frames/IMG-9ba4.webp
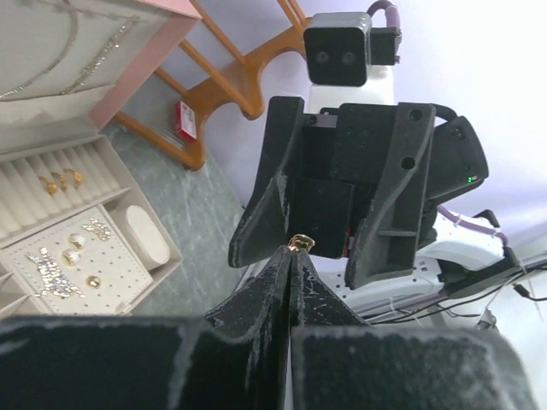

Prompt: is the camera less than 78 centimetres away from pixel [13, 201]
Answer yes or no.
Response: Yes.

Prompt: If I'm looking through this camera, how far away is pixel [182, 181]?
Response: About 65.7 centimetres.

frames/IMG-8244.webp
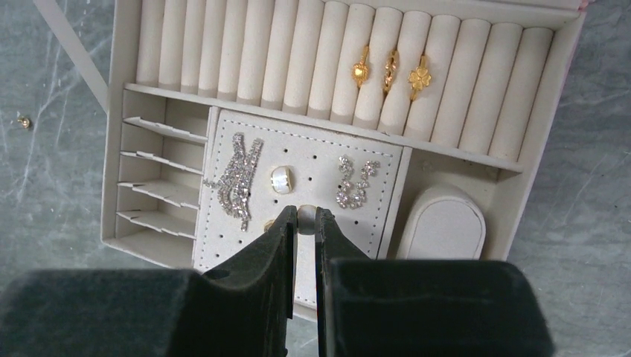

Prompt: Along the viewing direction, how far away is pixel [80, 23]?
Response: About 28.9 centimetres.

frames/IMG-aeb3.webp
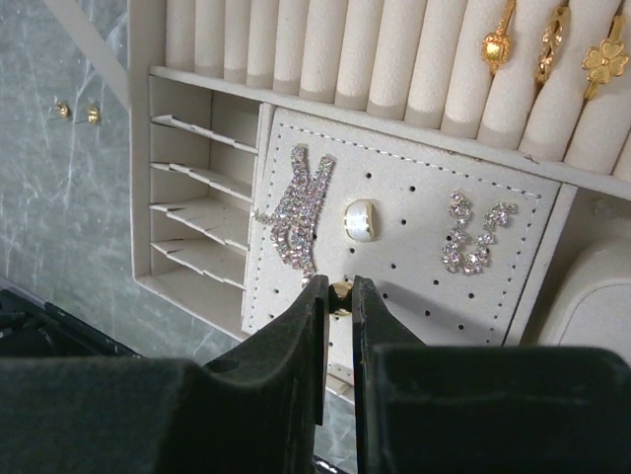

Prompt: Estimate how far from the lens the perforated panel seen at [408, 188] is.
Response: About 14.0 centimetres.

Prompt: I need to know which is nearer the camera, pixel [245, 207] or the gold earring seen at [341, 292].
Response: The gold earring seen at [341, 292].

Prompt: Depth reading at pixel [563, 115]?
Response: About 11.4 centimetres.

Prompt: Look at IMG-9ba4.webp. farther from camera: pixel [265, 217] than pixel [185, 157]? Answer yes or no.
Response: No.

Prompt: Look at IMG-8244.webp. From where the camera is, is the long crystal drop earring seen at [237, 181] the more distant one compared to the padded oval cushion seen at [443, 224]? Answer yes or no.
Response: Yes.

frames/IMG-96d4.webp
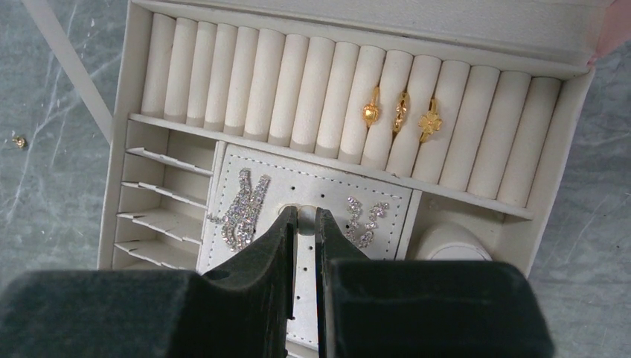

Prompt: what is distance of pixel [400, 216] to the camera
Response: About 15.8 centimetres.

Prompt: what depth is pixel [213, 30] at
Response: About 18.2 centimetres.

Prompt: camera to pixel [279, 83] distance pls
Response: About 17.5 centimetres.

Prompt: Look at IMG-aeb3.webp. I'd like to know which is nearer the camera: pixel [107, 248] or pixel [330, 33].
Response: Pixel [330, 33].

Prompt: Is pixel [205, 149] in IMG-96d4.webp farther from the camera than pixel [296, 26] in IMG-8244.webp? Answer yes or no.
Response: Yes.

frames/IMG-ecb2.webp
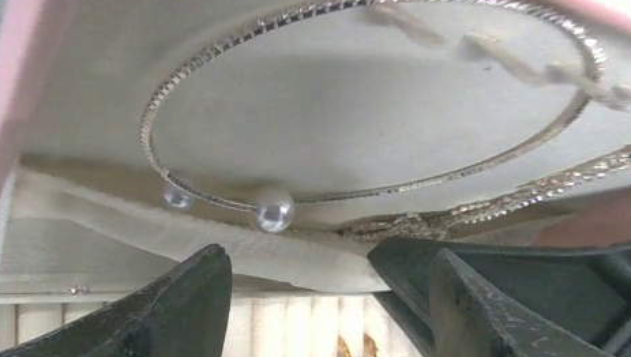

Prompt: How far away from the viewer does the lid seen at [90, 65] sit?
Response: About 11.1 centimetres.

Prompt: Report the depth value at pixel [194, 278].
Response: About 12.0 centimetres.

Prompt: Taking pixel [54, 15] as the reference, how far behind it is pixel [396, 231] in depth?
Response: About 14.3 centimetres.

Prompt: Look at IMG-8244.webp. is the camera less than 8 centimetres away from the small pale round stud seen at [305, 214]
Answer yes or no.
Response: No.

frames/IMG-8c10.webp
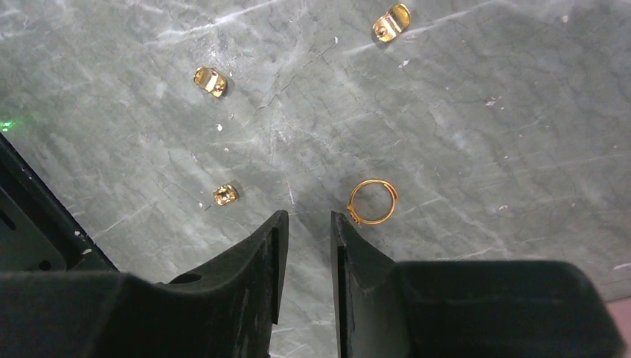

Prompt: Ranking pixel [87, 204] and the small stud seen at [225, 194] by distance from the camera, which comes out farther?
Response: Pixel [87, 204].

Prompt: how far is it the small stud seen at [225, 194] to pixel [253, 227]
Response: About 2.3 centimetres.

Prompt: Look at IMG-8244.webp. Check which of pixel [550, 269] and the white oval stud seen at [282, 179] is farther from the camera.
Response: Pixel [550, 269].

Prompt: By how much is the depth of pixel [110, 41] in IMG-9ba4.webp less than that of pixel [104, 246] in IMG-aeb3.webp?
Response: 6.5 centimetres.

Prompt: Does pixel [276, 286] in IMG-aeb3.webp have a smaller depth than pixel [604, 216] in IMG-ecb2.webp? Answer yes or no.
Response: Yes.

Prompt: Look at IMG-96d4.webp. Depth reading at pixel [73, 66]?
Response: About 15.3 centimetres.

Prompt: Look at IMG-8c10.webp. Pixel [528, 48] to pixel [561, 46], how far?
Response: About 1.1 centimetres.

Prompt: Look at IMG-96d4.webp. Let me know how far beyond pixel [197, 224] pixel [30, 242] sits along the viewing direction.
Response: About 11.7 centimetres.

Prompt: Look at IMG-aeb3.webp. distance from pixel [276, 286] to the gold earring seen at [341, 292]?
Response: About 3.7 centimetres.

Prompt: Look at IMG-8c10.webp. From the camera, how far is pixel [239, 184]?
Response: About 16.4 centimetres.

